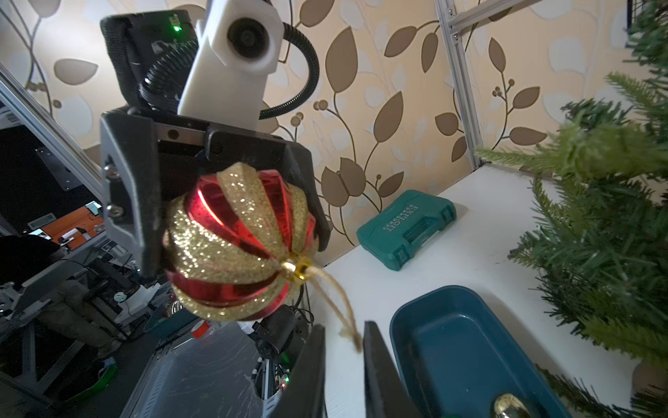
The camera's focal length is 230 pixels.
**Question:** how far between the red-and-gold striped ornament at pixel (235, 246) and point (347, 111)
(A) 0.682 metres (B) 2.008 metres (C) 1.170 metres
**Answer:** A

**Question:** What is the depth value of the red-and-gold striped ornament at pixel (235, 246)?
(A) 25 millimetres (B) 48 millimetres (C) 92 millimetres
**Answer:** C

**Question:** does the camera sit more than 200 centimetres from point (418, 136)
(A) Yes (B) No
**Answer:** B

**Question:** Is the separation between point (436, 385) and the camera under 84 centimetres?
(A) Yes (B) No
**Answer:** A

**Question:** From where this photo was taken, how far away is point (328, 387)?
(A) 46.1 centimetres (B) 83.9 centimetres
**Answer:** A

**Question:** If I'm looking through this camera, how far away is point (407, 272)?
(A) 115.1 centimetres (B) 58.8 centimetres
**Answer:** B

